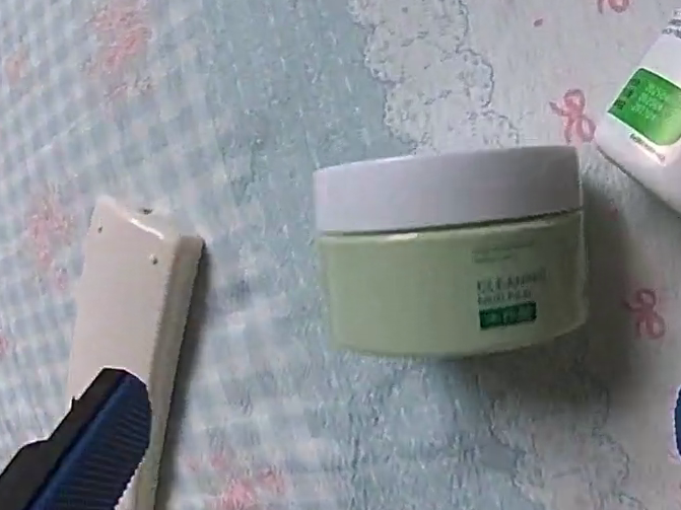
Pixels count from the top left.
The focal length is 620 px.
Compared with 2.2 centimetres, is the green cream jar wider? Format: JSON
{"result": true}
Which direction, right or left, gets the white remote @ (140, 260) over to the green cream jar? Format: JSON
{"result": "right"}
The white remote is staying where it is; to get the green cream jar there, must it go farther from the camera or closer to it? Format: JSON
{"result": "farther"}
